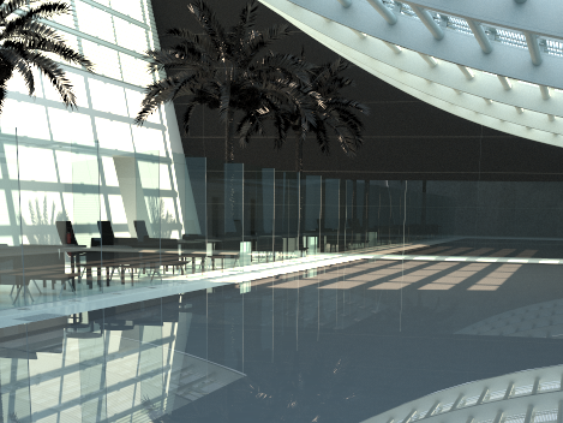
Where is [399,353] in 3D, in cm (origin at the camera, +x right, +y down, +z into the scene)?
(133, 156, 1182)

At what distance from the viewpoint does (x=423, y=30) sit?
2147 centimetres

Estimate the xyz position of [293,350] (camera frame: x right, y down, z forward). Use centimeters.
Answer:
(13, 155, 1202)

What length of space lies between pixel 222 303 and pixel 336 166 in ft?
76.6

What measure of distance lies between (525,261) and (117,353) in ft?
90.0

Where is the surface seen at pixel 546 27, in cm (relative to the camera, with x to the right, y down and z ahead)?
(352, -236, 1493)

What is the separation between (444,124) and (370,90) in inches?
119

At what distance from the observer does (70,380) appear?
9.63 meters

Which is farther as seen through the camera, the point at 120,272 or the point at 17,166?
the point at 120,272

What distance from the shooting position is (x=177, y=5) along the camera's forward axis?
140 ft

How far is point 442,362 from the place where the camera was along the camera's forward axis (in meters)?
11.2

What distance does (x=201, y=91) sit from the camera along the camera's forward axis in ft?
98.5

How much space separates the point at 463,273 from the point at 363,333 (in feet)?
50.9

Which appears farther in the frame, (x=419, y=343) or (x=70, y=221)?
(x=70, y=221)

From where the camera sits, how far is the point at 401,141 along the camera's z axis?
40434 mm

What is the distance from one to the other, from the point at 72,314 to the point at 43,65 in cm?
1094

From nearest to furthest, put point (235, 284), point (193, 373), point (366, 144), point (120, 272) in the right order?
1. point (193, 373)
2. point (120, 272)
3. point (235, 284)
4. point (366, 144)

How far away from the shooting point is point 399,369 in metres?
10.6

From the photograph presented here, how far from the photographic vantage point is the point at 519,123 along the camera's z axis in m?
32.9

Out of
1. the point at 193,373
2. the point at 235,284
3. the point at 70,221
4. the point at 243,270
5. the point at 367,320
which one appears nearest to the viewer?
the point at 193,373

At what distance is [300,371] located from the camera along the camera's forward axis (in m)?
10.3

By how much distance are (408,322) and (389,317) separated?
0.72 metres

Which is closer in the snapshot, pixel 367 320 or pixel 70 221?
pixel 367 320
